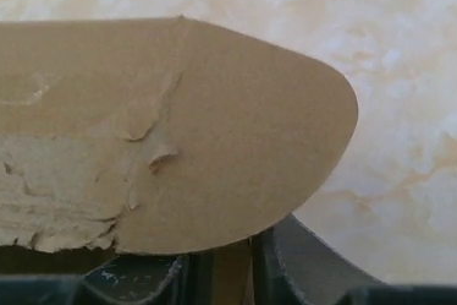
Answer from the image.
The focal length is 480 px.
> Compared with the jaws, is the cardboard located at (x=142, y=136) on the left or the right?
Left.
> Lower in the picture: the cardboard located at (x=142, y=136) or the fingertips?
The fingertips.
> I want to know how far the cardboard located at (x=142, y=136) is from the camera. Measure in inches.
About 3.7in.
